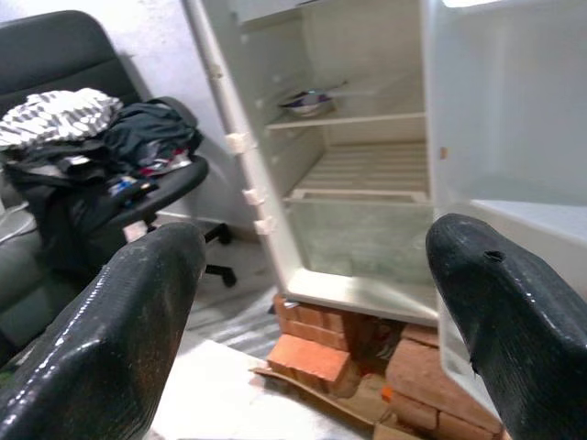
- how far between the spot at pixel (272, 103) and the spot at pixel (326, 314)
In inches, please.
= 20.2
- Estimate depth: the spot at pixel (272, 103). In inches, please.
= 32.3
- Tell me the distance from the camera to the spot at pixel (326, 314). In inches, please.
= 35.8
- Please report the distance between the lens and the spot at pixel (267, 378). In inches, please.
= 40.1
- Please report the distance between the lens and the spot at pixel (324, 375). In inches, please.
= 35.6
- How far do you reckon the spot at pixel (267, 378) is from the spot at pixel (13, 175)? In inches, please.
= 36.2
